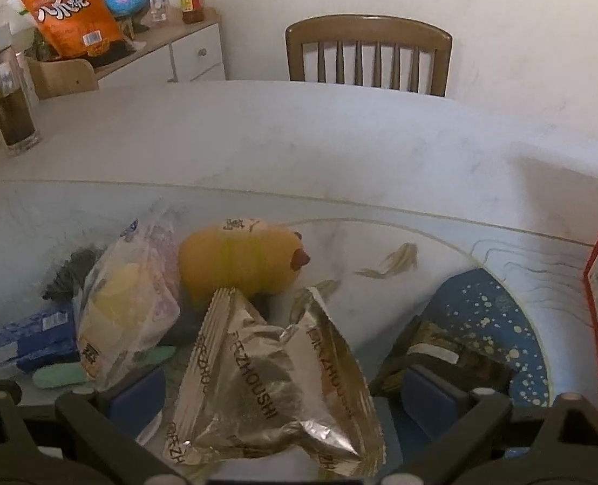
Is the spot at pixel (569, 9) less than 0.6 metres from the camera? True or false? False
Taking 0.4 metres as the threshold, is the silver foil bag at (273, 382) beyond it from the camera? True or false? False
Which sits in front relative to the camera, the wooden chair at (367, 51) or the yellow plush toy at (240, 258)? Pretty sure it's the yellow plush toy.
Would the dark packet at (446, 355) be farther from the viewpoint than the side cabinet at (165, 43)? True or false? False
What's the z-distance of the spot at pixel (182, 455) from the camera? No need to be exact. Estimated at 0.17 metres.
What is the depth value of the spot at pixel (240, 295)? No need to be exact. 0.21 metres.
